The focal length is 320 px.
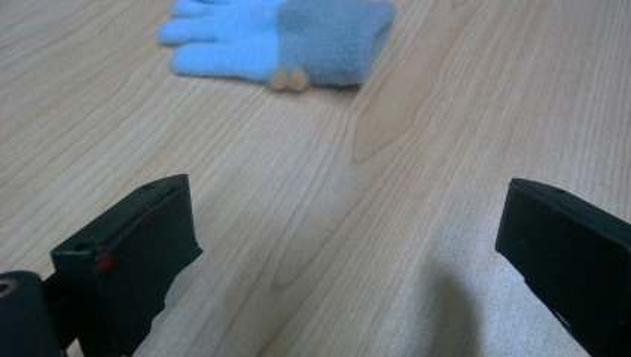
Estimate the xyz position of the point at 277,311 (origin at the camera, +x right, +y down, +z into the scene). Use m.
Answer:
(-0.013, 0.044, 0.106)

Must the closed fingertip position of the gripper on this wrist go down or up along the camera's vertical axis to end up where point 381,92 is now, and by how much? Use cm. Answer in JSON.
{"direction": "up", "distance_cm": 4.9}

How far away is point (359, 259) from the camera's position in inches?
4.48

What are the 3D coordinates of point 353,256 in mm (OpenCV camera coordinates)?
(13, 28, 115)

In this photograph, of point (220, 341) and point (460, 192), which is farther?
point (460, 192)

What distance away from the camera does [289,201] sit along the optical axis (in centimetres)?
12.7

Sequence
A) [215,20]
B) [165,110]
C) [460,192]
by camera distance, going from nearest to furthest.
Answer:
[460,192] → [165,110] → [215,20]

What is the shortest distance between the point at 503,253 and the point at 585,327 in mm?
25

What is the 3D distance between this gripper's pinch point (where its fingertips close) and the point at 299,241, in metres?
0.022

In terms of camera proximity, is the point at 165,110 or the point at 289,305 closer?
the point at 289,305

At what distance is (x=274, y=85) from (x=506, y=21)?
138 mm

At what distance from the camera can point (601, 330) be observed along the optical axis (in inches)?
2.47

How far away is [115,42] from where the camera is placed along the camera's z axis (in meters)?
0.188

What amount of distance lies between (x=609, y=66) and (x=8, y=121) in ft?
0.979

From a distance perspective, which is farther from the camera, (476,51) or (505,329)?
(476,51)

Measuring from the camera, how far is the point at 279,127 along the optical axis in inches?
5.82

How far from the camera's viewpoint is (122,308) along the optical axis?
0.207ft

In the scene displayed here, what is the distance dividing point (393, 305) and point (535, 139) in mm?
96

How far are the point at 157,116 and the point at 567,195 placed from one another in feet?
0.528

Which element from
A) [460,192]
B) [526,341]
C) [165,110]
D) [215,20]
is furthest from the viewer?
[215,20]

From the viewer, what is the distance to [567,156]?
0.434 ft

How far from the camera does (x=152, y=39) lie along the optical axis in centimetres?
18.8

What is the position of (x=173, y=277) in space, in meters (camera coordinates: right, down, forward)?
(-0.036, 0.025, 0.081)

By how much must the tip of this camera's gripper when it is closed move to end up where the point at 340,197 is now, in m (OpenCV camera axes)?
(0.000, 0.000, 0.014)

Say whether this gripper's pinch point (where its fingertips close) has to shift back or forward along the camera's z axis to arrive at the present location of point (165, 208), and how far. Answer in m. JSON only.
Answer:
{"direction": "back", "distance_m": 0.036}

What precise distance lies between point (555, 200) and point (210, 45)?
166 mm

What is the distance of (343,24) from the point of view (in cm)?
15.3
